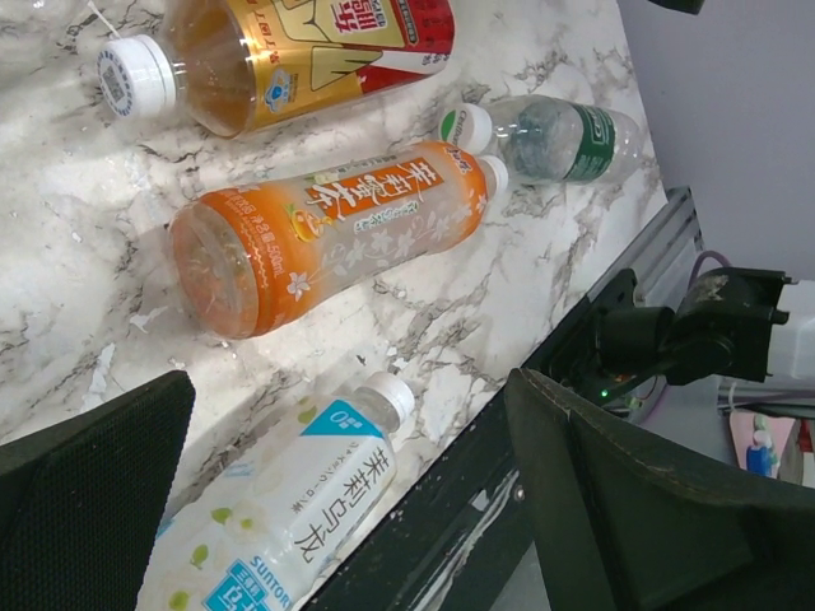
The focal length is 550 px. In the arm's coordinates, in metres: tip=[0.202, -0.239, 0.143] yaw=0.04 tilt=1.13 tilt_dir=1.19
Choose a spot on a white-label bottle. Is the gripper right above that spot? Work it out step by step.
White-label bottle: pixel (247, 546)
Spot straight below the gripper: (160, 373)
Gap right in the picture ≈ 0.015 m
Gap up in the picture ≈ -0.066 m
Picture right, in the arm's axes = (cos(yaw), sin(yaw)) = (cos(0.04), sin(0.04)) = (0.999, 0.040)
Picture up, in the arm's axes = (-sin(yaw), cos(yaw)) = (-0.040, 0.999)
Move = gap right × picture right + gap up × picture up = 0.015 × (0.999, 0.040) + (-0.066) × (-0.040, 0.999) = (0.018, -0.065) m
New position = tip + move = (0.202, -0.239) + (0.018, -0.065) = (0.220, -0.304) m
Length of the move = √(0.018² + (-0.065)²) = 0.067 m
Lined up (within 0.02 m)? 0.067 ≥ 0.02, so no
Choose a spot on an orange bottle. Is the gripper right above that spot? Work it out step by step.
Orange bottle: pixel (280, 241)
Spot straight below the gripper: (160, 373)
Gap right in the picture ≈ 0.021 m
Gap up in the picture ≈ 0.053 m
Picture right, in the arm's axes = (cos(yaw), sin(yaw)) = (cos(0.04), sin(0.04)) = (0.999, 0.040)
Picture up, in the arm's axes = (-sin(yaw), cos(yaw)) = (-0.040, 0.999)
Move = gap right × picture right + gap up × picture up = 0.021 × (0.999, 0.040) + 0.053 × (-0.040, 0.999) = (0.019, 0.054) m
New position = tip + move = (0.202, -0.239) + (0.019, 0.054) = (0.221, -0.185) m
Length of the move = √(0.019² + 0.054²) = 0.057 m
Lined up (within 0.02 m)? 0.057 ≥ 0.02, so no
